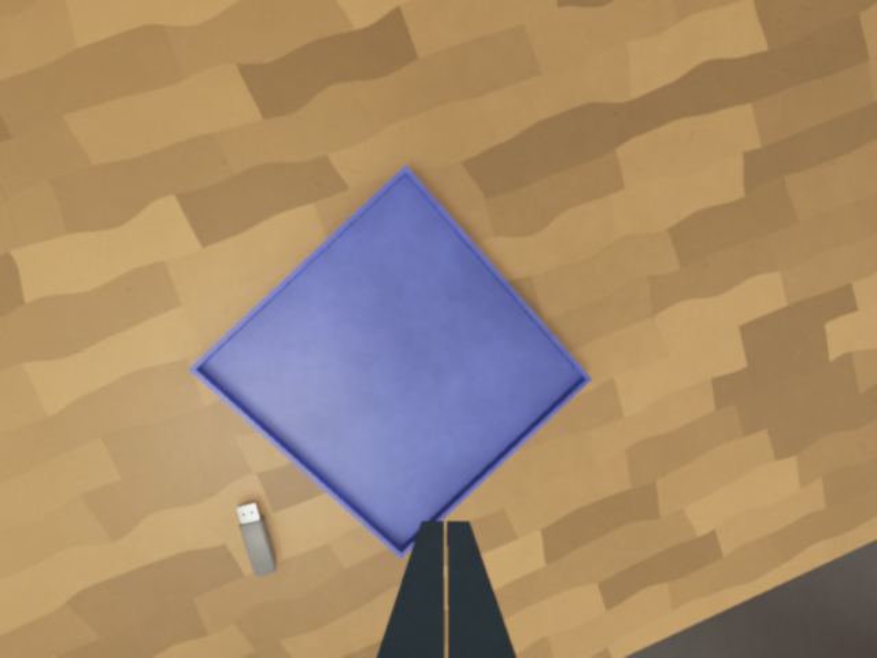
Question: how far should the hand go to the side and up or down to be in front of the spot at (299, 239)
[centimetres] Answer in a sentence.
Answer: To line the gripper up with the spot at (299, 239), it should move 8.9 cm to the left and 7.1 cm up.

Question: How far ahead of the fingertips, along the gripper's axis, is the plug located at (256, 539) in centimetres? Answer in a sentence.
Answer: The axial distance from the jaws to the plug located at (256, 539) is 12.7 cm.

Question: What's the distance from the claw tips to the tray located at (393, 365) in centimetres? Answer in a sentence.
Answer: The tray located at (393, 365) lies roughly 16.1 cm from the fingertips.

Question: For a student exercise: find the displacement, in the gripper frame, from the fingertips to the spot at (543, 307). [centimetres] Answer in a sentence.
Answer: The three-part move needed to put the fingertips on the spot at (543, 307) is 6.7 cm to the right, 2.5 cm up and 17.8 cm forward.

